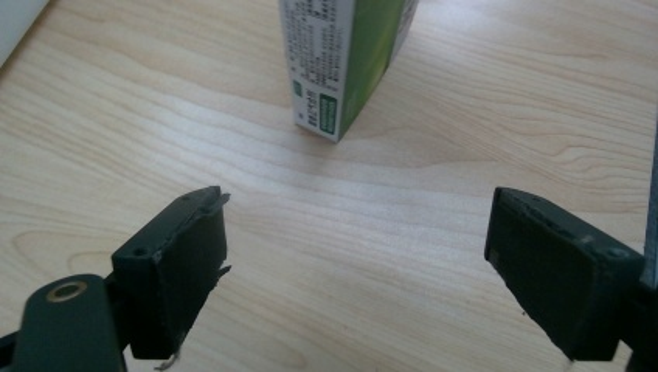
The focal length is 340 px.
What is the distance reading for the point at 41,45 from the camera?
7.67 inches

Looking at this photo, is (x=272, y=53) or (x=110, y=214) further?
(x=272, y=53)

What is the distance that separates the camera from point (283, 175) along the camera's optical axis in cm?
18.0

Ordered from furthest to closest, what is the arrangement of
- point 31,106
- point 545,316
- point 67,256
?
1. point 31,106
2. point 67,256
3. point 545,316

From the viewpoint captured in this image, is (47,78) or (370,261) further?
(47,78)

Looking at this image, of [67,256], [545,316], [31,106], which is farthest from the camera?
[31,106]

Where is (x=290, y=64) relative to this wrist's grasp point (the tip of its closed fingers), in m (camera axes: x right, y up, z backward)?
(-0.024, 0.055, -0.022)

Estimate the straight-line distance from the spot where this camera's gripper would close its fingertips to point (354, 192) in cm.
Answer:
6.7

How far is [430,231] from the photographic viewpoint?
0.574 feet

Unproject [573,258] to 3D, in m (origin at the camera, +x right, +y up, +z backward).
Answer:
(0.048, -0.014, -0.066)

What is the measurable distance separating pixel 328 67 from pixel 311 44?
1.1cm

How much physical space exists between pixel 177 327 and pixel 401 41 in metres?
0.182

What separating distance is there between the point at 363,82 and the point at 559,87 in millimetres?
131

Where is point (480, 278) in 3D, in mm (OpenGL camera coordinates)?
(77, -47, -170)

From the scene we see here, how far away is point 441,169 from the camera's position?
0.185m

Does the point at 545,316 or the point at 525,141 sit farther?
the point at 525,141

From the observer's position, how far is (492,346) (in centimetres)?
16.1

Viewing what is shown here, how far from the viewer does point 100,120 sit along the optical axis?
184 mm

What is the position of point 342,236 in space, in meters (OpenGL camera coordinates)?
(0.007, -0.026, -0.172)

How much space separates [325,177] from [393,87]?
2.72 inches

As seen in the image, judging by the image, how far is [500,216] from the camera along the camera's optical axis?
9.0 cm

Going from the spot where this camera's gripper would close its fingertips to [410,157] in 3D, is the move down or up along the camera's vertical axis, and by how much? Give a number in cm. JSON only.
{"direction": "up", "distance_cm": 2.2}

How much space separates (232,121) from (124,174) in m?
0.062

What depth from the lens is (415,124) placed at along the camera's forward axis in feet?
0.630

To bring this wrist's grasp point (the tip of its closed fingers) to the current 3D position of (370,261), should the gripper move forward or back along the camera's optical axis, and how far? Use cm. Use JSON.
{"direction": "forward", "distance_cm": 5.7}

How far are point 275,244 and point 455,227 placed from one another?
0.307ft

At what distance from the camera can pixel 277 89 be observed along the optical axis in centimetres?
19.4
